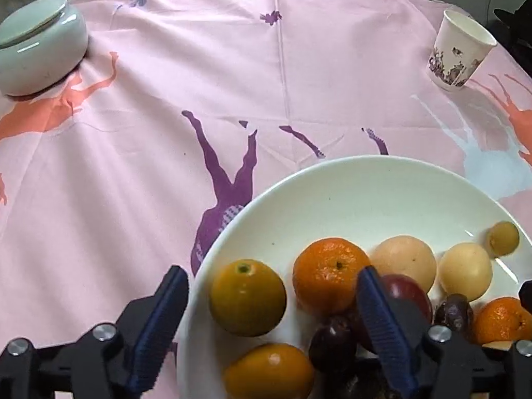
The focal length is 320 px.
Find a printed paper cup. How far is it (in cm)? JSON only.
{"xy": [457, 48], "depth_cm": 28.6}
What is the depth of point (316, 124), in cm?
27.7
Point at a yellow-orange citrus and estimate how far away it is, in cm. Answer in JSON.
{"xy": [247, 296], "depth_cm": 14.3}
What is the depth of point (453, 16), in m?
0.293
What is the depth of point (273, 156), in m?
0.249
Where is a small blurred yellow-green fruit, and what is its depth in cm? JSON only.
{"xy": [503, 236], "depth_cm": 18.1}
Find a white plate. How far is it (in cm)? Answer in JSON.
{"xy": [322, 181], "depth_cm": 20.1}
